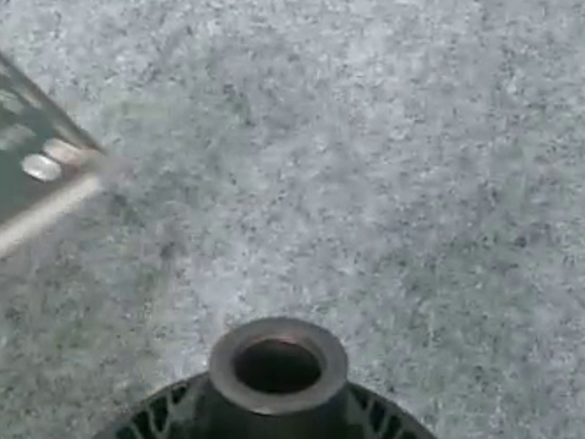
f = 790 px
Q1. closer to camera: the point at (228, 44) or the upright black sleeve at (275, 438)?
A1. the upright black sleeve at (275, 438)

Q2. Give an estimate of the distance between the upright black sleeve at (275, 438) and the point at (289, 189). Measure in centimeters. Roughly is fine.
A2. ~15 centimeters

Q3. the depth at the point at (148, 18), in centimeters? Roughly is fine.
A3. ~29 centimeters

